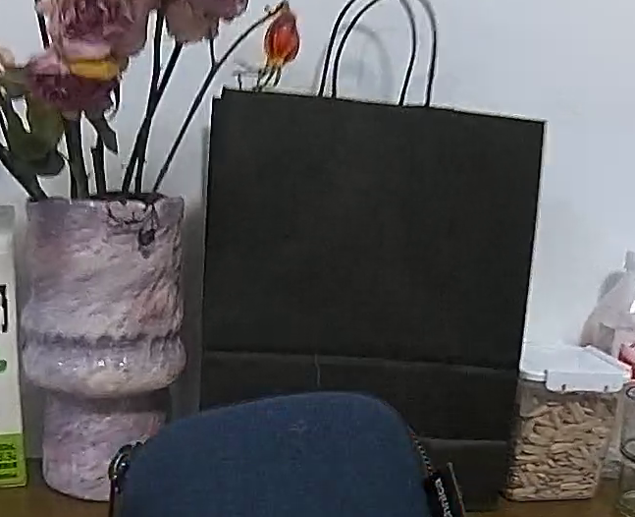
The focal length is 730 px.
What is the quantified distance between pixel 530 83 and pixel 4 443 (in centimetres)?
56.7

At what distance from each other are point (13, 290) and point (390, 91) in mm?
364

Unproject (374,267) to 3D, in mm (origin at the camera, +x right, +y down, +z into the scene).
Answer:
(43, 7, 558)

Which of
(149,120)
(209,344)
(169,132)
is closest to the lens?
(149,120)

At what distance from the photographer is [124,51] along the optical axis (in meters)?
0.440

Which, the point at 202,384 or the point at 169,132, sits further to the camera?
the point at 169,132

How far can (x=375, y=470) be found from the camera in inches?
5.21

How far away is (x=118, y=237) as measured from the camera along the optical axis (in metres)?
0.517

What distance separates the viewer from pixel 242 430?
0.136m

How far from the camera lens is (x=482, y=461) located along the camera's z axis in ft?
1.899

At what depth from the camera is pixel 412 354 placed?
56.6cm

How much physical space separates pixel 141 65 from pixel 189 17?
17.2 cm

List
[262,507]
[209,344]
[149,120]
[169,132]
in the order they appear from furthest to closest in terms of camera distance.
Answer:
[169,132] > [209,344] > [149,120] > [262,507]

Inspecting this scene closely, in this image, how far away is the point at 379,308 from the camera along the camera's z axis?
0.561m

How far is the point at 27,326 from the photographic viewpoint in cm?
53.4

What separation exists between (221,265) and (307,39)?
0.752ft

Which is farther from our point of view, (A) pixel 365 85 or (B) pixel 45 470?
(A) pixel 365 85

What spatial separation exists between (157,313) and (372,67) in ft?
0.952

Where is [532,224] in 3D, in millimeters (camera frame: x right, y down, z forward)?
(166, -30, 556)

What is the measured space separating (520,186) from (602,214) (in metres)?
0.186

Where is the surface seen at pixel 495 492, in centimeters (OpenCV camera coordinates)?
(15.1, 19.3, 58.1)

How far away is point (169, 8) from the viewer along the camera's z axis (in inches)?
17.84

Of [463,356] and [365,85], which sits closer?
[463,356]
